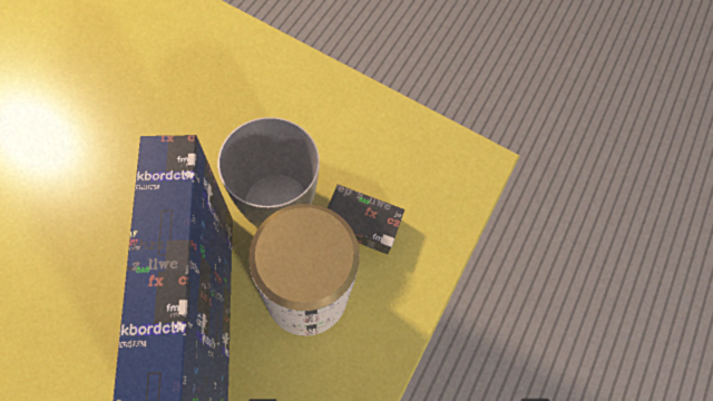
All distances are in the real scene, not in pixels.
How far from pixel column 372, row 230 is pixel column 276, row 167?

about 10.0 centimetres

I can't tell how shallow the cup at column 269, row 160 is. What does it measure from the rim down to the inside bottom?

about 8.0 centimetres

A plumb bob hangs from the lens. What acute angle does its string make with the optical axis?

about 23°

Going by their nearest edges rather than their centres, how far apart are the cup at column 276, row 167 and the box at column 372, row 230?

about 1.3 centimetres

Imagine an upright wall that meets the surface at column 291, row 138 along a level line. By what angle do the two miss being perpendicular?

about 87°

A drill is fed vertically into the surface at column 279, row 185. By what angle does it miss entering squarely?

about 0°

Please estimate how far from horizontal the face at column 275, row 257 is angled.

about 0°

